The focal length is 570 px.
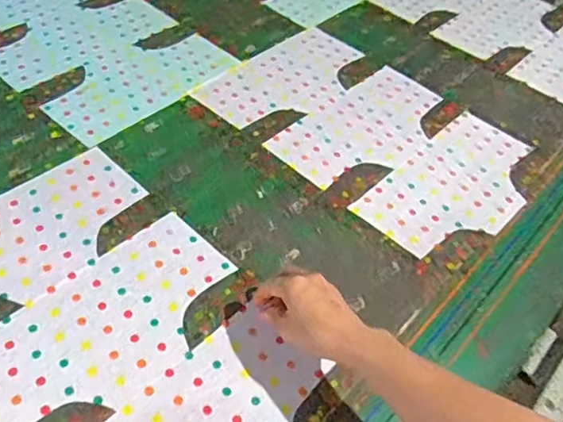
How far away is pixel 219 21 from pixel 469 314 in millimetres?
688

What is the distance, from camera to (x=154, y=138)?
0.840 metres

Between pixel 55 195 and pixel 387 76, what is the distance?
0.594 m

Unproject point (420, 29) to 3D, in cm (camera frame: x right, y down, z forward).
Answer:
(27.3, -35.8, 114.9)

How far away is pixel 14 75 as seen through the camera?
2.930ft

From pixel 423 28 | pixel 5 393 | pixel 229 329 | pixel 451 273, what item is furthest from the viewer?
pixel 423 28

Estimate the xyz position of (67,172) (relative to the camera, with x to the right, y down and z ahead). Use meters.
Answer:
(-0.292, -0.053, 0.768)

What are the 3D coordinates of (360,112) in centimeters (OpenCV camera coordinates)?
(12.6, -16.0, 93.5)

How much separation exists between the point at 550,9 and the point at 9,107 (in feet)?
3.540

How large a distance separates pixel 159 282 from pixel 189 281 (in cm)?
3.6

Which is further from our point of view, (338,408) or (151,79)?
(151,79)

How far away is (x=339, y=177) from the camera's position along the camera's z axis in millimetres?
831

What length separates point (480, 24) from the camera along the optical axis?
3.830ft

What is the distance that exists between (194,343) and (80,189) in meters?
0.273

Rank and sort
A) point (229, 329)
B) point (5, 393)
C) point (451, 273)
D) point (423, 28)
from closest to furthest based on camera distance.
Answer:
point (5, 393) → point (229, 329) → point (451, 273) → point (423, 28)

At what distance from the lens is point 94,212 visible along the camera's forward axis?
2.388 ft

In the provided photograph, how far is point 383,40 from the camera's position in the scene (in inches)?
43.75

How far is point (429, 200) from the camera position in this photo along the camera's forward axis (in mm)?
823

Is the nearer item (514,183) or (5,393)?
(5,393)

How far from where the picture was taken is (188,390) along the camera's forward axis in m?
0.591

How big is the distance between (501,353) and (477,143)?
0.359 m

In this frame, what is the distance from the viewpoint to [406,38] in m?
1.128
